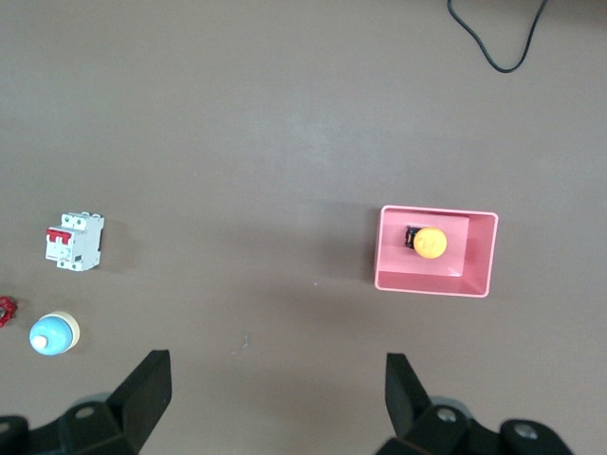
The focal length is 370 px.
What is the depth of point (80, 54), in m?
0.521
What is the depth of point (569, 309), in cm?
53.0
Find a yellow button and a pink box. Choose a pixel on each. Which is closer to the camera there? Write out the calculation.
Yellow button: pixel (431, 239), depth ≈ 44.7 cm
Pink box: pixel (460, 272), depth ≈ 52.9 cm
Comparison: 44.7 < 52.9
Answer: yellow button
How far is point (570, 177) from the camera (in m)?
0.507
